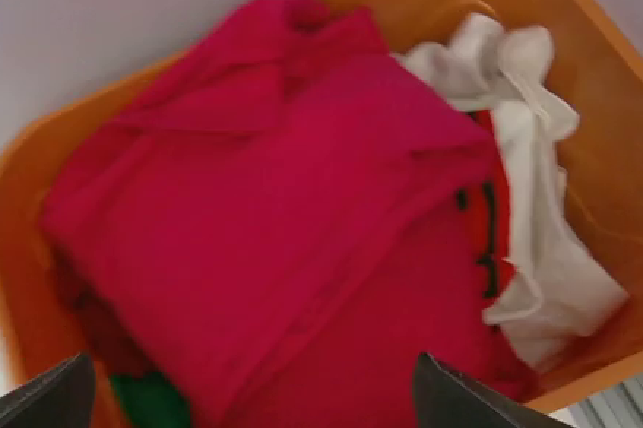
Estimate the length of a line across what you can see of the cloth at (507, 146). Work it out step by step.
Actual span ~ 21.7 cm
Edge pixels: (466, 20), (571, 339)
Span in pixels = sqrt((571 - 466)**2 + (339 - 20)**2) = 336 px
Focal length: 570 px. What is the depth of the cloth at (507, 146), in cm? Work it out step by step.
Distance from the camera = focal length * actual span / span in pixels = 570 * 21.7 / 336 = 36.8 cm
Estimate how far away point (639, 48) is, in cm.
30.5
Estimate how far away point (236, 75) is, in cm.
34.4
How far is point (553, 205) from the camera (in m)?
0.351
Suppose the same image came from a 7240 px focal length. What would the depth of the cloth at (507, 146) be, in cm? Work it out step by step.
Distance from the camera = focal length * actual span / span in pixels = 7240 * 21.7 / 336 = 467.6 cm
